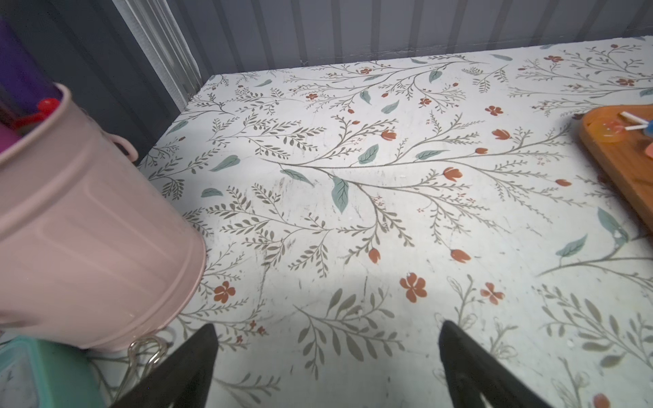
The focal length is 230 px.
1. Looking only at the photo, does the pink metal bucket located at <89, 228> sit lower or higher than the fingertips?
Higher
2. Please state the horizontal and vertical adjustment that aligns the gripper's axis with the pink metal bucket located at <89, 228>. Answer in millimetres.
Left: 114 mm, then up: 28 mm
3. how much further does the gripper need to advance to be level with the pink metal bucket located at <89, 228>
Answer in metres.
0.031 m
